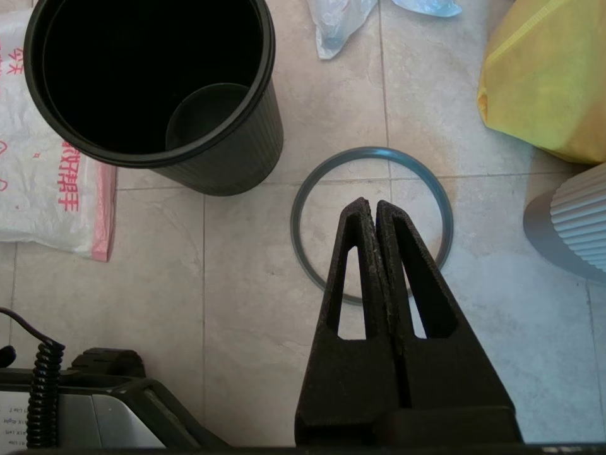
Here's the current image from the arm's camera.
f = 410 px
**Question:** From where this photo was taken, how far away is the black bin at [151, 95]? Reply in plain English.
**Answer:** The camera sees the black bin at [151, 95] at a depth of 637 mm.

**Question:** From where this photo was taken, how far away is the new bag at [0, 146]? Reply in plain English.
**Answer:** The camera sees the new bag at [0, 146] at a depth of 656 mm.

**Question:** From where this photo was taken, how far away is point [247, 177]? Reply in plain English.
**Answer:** The camera sees point [247, 177] at a depth of 622 mm.

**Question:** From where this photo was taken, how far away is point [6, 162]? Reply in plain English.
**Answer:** The camera sees point [6, 162] at a depth of 656 mm.

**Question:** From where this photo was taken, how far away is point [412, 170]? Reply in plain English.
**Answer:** The camera sees point [412, 170] at a depth of 657 mm.

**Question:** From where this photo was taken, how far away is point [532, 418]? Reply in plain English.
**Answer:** The camera sees point [532, 418] at a depth of 591 mm.

